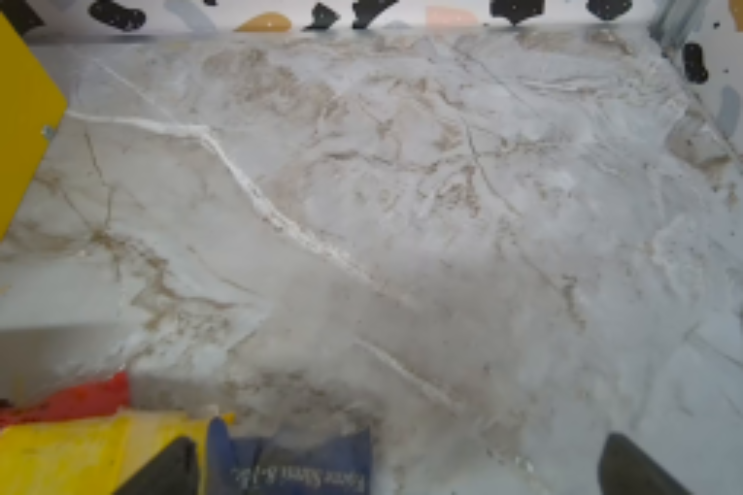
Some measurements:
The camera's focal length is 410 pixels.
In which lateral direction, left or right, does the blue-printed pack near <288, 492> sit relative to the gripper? left
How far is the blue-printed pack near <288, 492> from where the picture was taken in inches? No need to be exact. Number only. 6
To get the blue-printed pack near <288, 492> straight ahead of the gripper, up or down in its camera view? down
